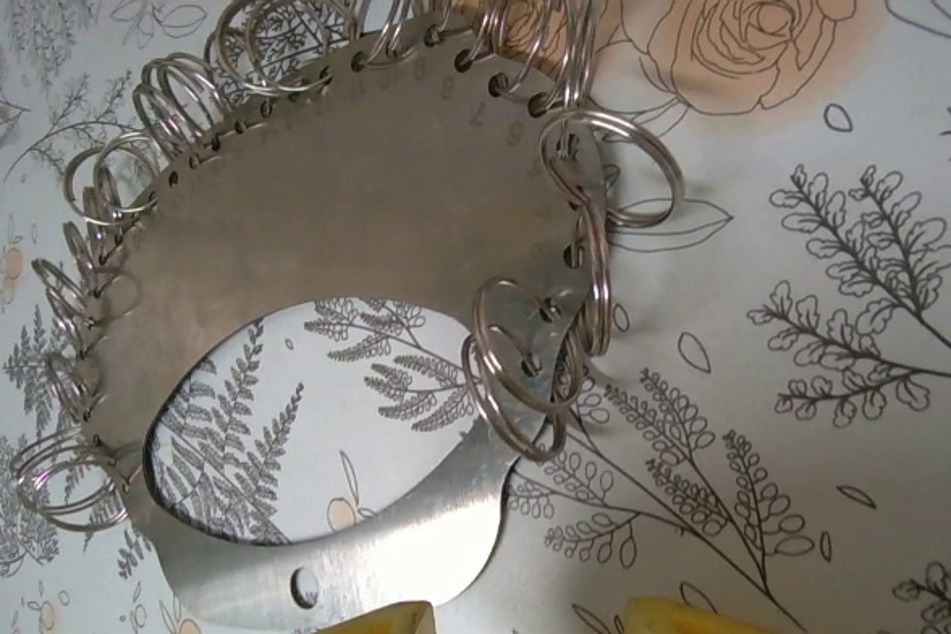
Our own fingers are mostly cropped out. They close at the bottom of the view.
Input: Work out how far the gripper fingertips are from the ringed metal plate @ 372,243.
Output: Around 8.0 cm, I'd say.
